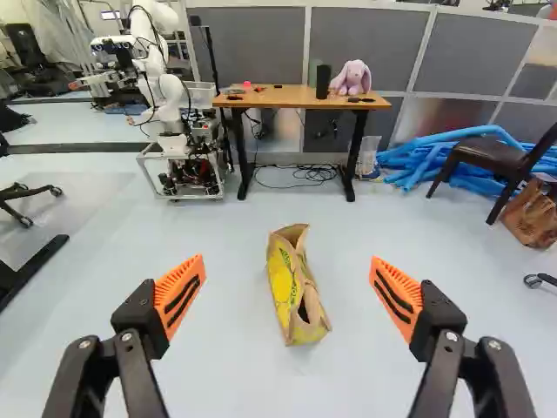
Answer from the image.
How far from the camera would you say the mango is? I can't find the mango in this picture.
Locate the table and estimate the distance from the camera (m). x=287, y=97, 1.31 meters
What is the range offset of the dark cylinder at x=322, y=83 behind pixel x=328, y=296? 0.19 meters.
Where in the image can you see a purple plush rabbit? x=352, y=77
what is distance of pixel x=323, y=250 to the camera 1.28 meters.
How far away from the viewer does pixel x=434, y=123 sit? 1.80 meters.
